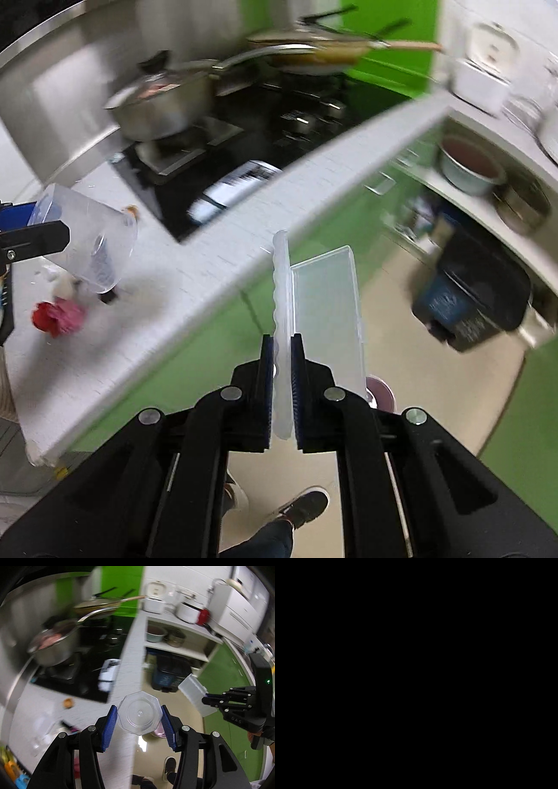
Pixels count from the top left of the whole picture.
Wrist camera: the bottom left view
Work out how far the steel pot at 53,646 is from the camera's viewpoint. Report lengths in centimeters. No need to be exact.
22 centimeters
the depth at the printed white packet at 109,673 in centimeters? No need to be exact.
37 centimeters
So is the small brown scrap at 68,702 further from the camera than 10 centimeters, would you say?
yes
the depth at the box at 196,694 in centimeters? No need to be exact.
24 centimeters
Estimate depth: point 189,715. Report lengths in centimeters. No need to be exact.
115 centimeters
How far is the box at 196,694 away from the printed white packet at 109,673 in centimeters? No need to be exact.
29 centimeters
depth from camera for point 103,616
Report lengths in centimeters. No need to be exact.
51 centimeters
